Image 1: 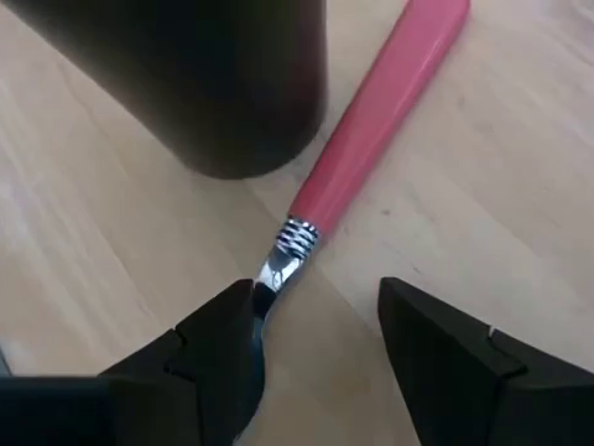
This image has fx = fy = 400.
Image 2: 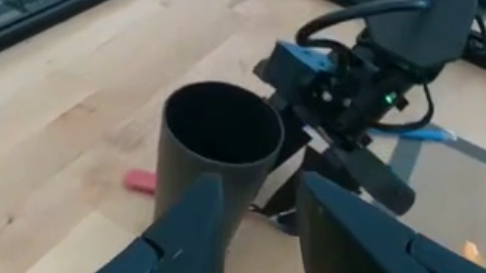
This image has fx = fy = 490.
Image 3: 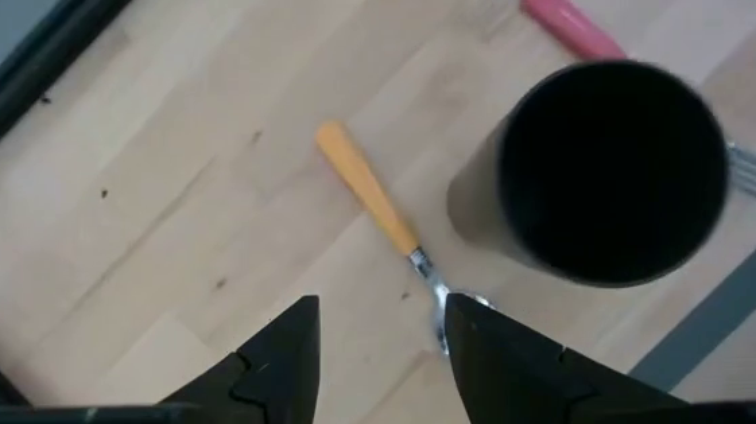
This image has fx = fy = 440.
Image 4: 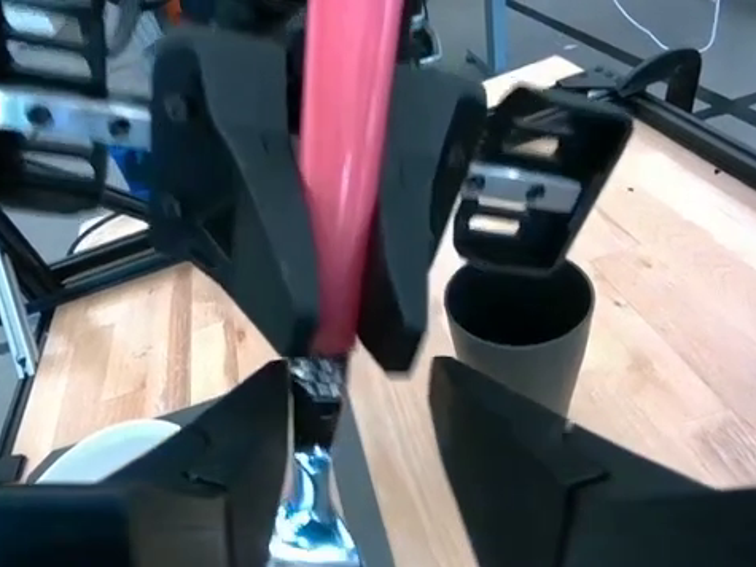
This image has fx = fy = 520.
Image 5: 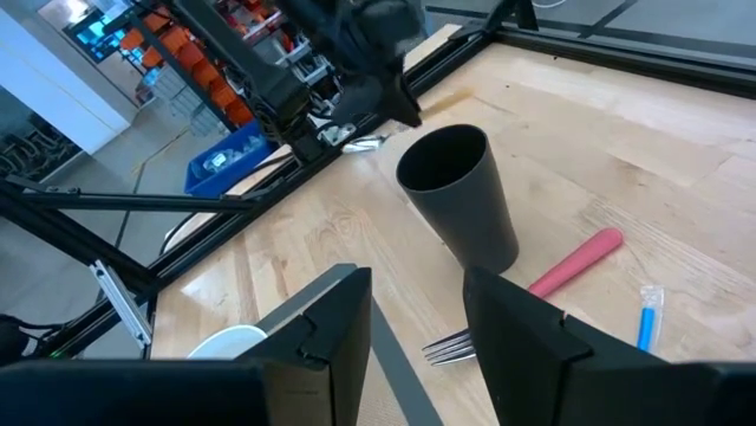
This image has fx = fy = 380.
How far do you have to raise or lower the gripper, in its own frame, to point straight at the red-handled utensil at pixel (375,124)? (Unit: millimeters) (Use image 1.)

up 42

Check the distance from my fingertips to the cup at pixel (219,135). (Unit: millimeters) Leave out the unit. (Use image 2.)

242

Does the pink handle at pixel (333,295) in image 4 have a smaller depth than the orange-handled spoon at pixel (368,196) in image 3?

yes

